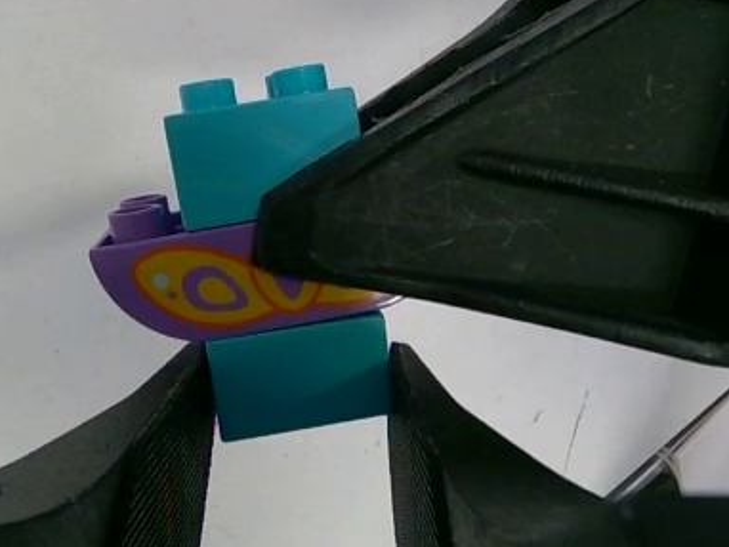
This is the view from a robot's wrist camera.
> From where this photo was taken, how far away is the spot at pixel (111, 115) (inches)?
12.2 inches
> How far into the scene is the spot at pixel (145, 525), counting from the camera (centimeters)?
8.8 centimeters
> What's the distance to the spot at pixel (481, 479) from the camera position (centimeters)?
8.3 centimeters
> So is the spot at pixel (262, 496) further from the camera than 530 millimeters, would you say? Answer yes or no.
no
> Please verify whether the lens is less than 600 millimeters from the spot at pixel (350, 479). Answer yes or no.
yes
